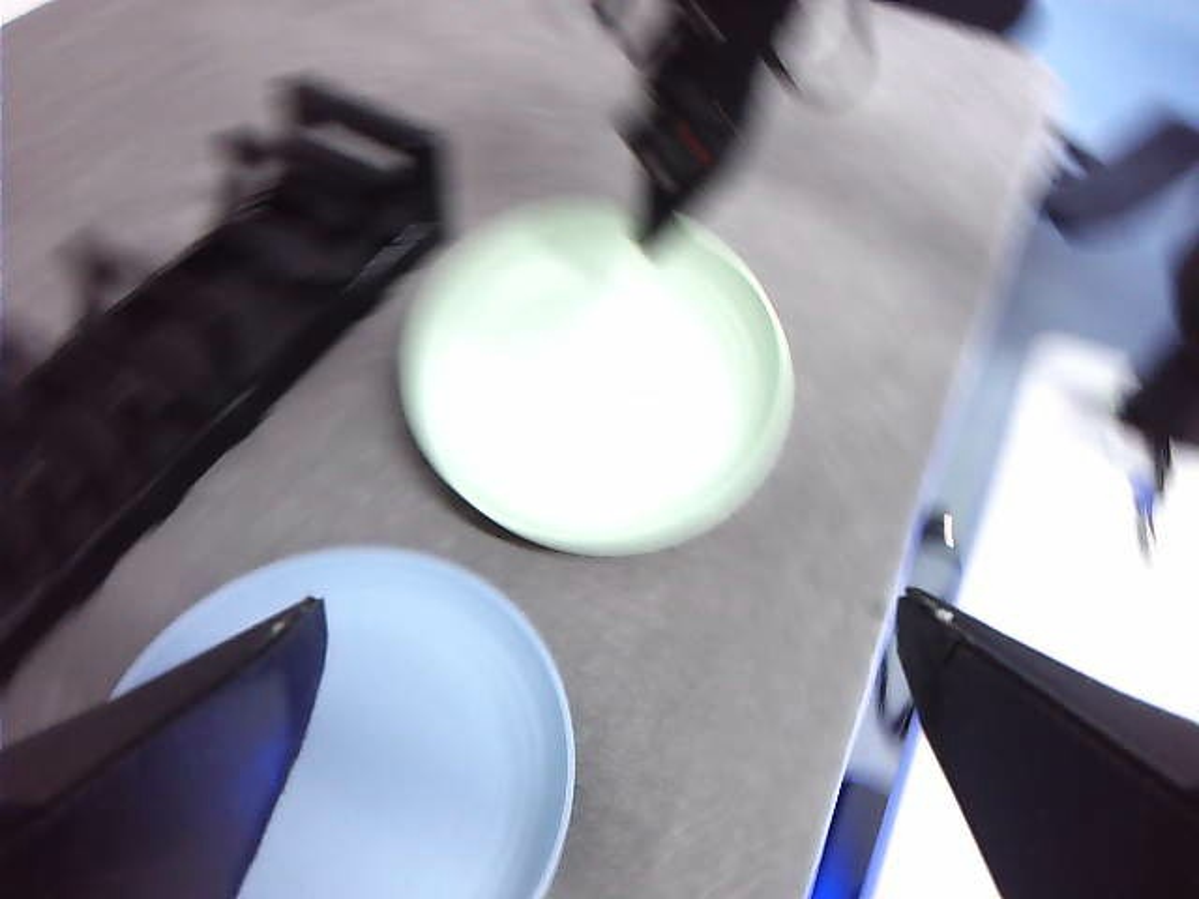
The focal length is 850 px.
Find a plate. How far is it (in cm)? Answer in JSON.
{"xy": [596, 388], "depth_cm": 50.3}
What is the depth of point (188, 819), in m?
0.094
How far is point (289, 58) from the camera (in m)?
0.679
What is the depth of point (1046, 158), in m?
0.675
